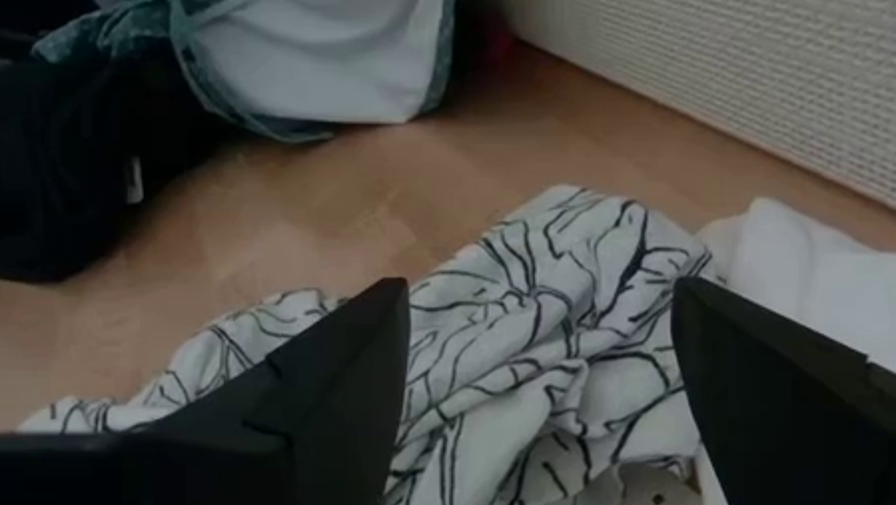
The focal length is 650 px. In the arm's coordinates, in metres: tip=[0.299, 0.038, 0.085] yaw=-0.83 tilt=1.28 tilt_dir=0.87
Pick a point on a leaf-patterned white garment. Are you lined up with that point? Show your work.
Leaf-patterned white garment: pixel (545, 398)
Going straight down, the gripper lands at: (634, 477)
Gap right in the image ≈ -0.014 m
Gap up in the image ≈ 0.014 m
Image right, in the arm's axes = (cos(yaw), sin(yaw)) = (cos(-0.83), sin(-0.83)) = (0.675, -0.738)
Image up, in the arm's axes = (-sin(yaw), cos(yaw)) = (0.738, 0.675)
Move = gap right · image right + gap up · image up = -0.014 · (0.675, -0.738) + 0.014 · (0.738, 0.675) = (0.001, 0.020) m
Target = tip + move = (0.299, 0.038) + (0.001, 0.020) = (0.300, 0.058) m
Distance to move = √(0.001² + 0.020²) = 0.02002 m
Lined up (within 0.02 m)? 0.02002 ≥ 0.02, so no
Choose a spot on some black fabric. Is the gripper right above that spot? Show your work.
Black fabric: pixel (18, 164)
Going straight down, the gripper lands at: (634, 477)
Gap right in the image ≈ -0.302 m
Gap up in the image ≈ 0.218 m
Image right, in the arm's axes = (cos(yaw), sin(yaw)) = (cos(-0.83), sin(-0.83)) = (0.675, -0.738)
Image up, in the arm's axes = (-sin(yaw), cos(yaw)) = (0.738, 0.675)
Move = gap right · image right + gap up · image up = -0.302 · (0.675, -0.738) + 0.218 · (0.738, 0.675) = (-0.043, 0.370) m
Target = tip + move = (0.299, 0.038) + (-0.043, 0.370) = (0.256, 0.408) m
Distance to move = √((-0.043)² + 0.370²) = 0.372 m
Lined up (within 0.02 m)? 0.372 ≥ 0.02, so no
